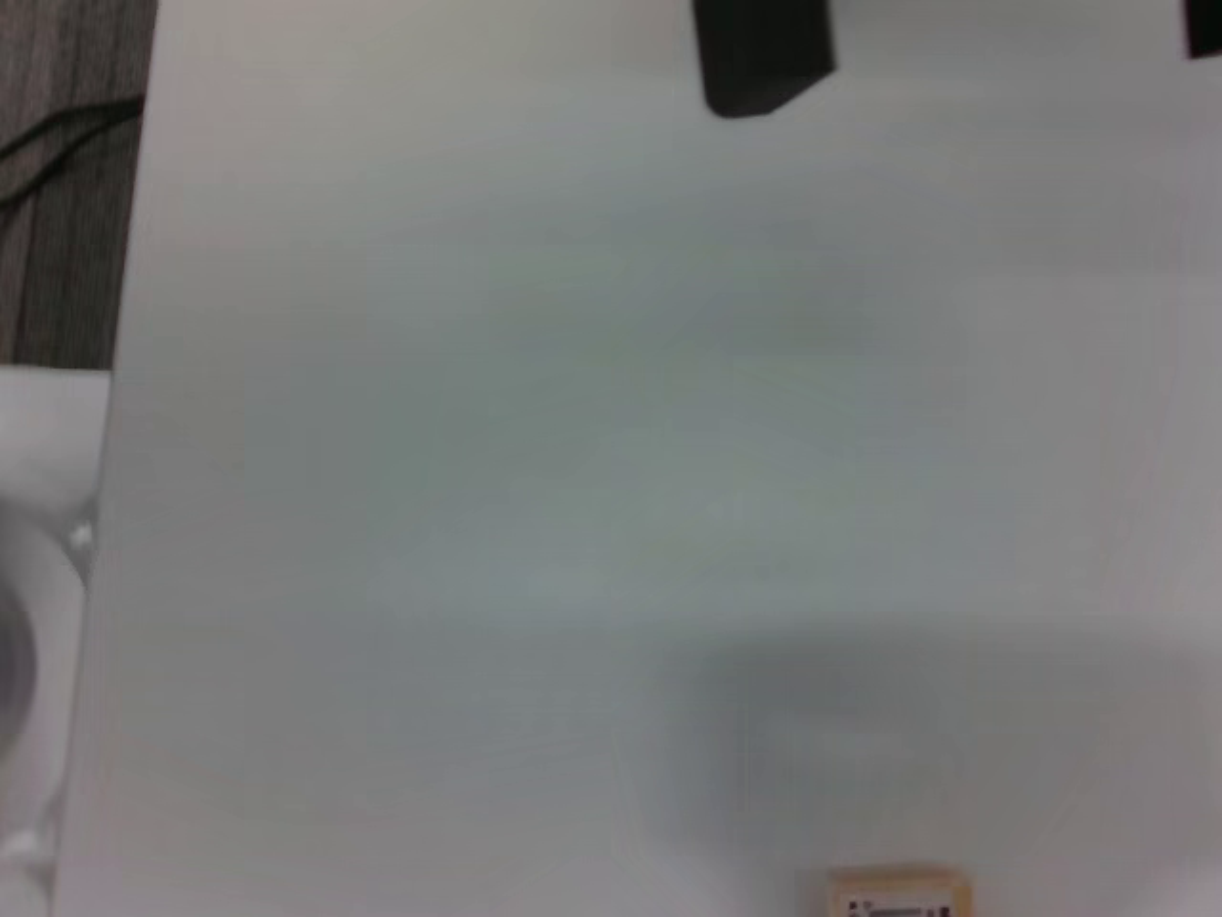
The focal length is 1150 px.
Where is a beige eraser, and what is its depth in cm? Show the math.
Pixel: (871, 889)
Opposite edges: (829, 891), (970, 891)
Size in the image = 970 - 829 = 141 px
True size: about 2.3 cm
Distance from the camera = focal length * true size / size in the image = 1150 * 2.3 / 141 = 18.8 cm
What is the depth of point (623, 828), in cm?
20.0
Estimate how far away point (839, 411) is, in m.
0.211
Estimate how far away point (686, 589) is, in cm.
20.7
